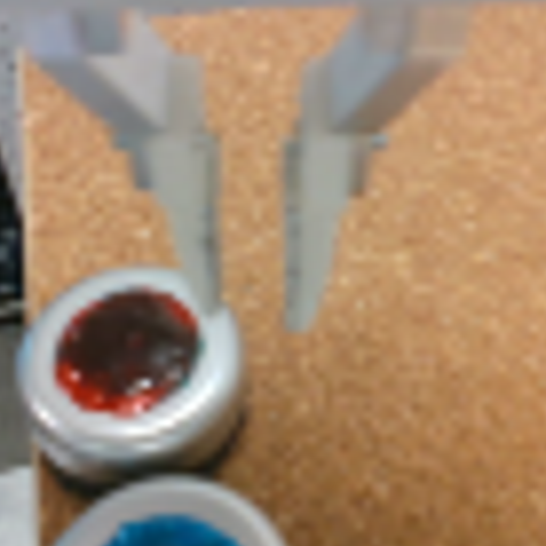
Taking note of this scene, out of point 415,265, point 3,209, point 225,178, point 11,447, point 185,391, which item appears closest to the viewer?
point 185,391

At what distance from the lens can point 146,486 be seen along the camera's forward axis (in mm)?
220

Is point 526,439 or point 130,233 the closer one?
point 526,439

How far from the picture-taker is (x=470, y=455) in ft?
0.87

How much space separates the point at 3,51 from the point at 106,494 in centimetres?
92.5

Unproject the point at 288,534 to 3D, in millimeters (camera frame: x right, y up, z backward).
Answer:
(5, -78, -249)

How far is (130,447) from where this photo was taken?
0.23m

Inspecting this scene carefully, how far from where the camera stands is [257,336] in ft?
0.95

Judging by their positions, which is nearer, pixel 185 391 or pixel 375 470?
pixel 185 391

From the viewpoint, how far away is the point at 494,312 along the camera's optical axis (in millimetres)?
295

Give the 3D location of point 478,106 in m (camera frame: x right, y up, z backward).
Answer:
(0.087, 0.071, -0.355)

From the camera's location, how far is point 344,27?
1.264ft

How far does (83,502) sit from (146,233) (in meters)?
0.10

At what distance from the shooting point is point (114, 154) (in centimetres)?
33.8

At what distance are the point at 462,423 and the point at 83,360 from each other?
12.2 cm

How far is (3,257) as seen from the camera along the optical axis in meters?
1.70

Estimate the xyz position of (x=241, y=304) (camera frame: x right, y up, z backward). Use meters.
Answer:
(-0.011, -0.011, -0.296)

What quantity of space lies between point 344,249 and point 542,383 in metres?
0.08

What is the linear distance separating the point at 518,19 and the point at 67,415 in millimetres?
279

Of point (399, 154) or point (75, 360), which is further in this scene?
point (399, 154)

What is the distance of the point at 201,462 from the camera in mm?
245

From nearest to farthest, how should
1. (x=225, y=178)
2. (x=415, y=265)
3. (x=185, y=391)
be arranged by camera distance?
(x=185, y=391) < (x=415, y=265) < (x=225, y=178)

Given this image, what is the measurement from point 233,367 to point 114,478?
0.04 meters
